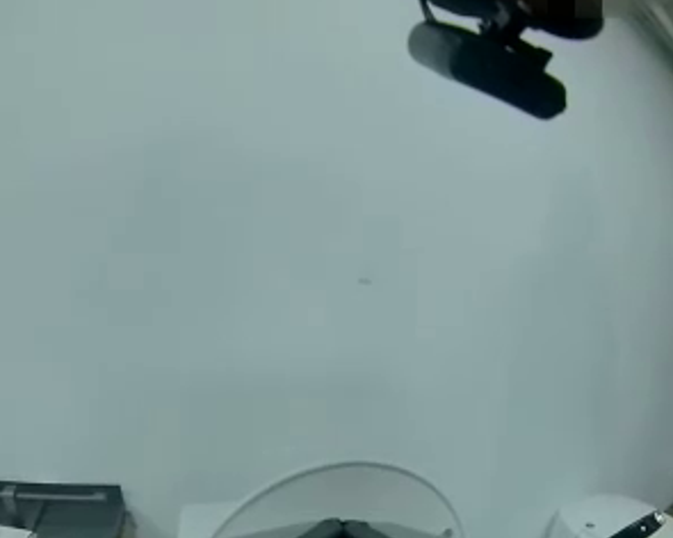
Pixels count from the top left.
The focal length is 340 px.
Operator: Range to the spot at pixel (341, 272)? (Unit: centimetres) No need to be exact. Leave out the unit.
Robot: 57
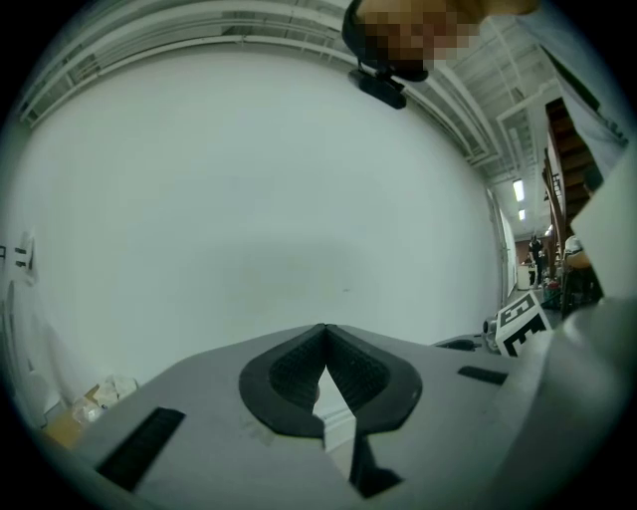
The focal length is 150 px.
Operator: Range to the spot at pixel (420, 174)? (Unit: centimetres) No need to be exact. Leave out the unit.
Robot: 70
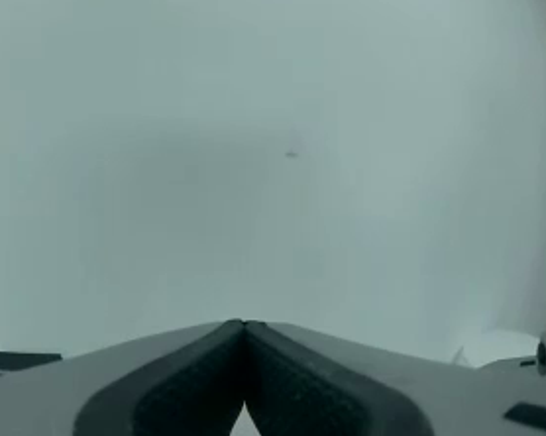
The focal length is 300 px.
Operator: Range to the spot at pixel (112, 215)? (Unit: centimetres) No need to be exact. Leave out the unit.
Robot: 41
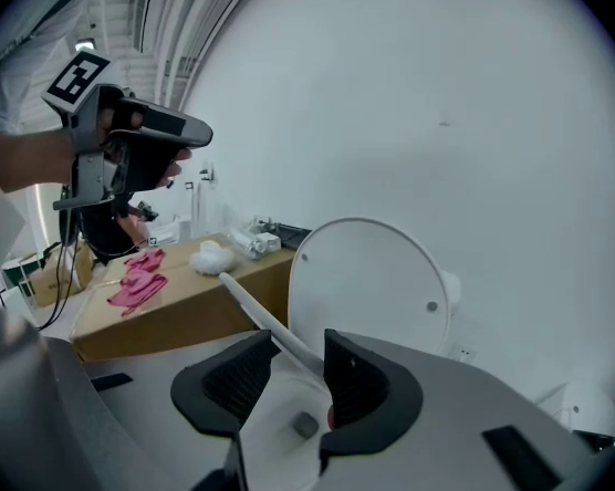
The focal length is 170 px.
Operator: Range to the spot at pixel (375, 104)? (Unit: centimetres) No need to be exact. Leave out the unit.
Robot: 38
